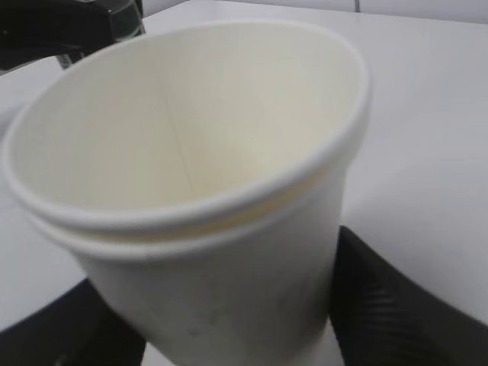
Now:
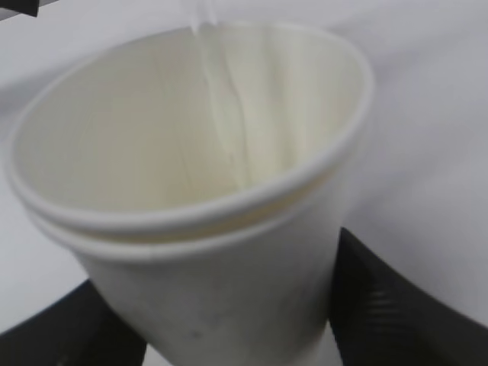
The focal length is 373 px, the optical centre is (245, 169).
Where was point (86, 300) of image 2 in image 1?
on the gripper
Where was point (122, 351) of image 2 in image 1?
on the gripper
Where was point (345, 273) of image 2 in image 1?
on the gripper
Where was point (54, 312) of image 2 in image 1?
on the gripper
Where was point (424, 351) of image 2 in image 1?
on the gripper
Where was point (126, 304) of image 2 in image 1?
on the gripper
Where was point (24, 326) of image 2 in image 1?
on the gripper
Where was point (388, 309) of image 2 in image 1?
on the gripper
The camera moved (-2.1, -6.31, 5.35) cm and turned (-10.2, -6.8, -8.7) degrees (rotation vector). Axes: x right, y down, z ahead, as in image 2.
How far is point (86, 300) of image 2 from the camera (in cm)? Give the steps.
Match in image 1: it moves with the camera, so can't triangulate
Depth by eye ~ 7.8 cm
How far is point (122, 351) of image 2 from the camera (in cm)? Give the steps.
Match in image 1: it moves with the camera, so can't triangulate
Depth by eye ~ 8.3 cm
